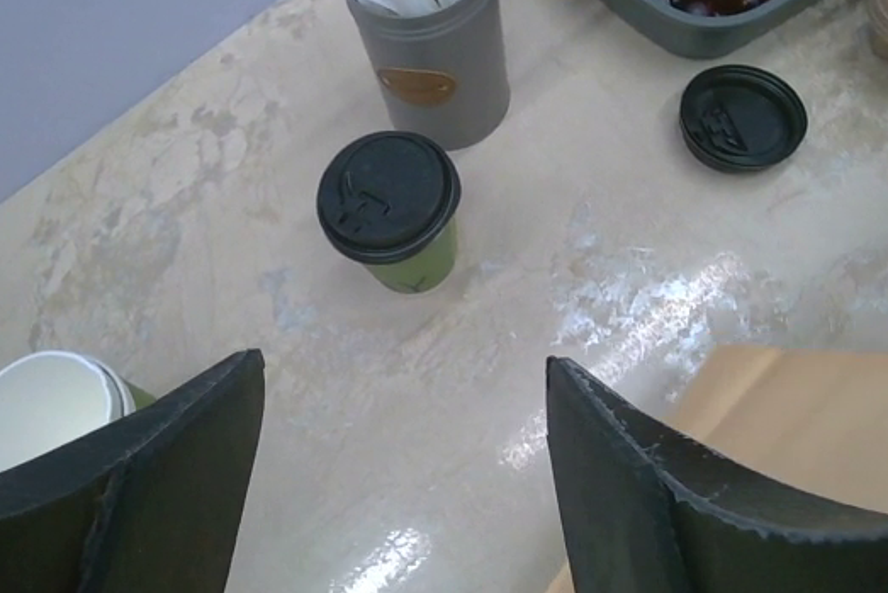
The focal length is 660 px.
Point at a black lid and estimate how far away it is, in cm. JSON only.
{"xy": [391, 189], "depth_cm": 40.7}
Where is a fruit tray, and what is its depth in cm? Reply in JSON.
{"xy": [683, 33], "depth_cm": 50.9}
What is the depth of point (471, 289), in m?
0.498
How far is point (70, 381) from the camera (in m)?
0.376
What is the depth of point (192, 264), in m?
0.545
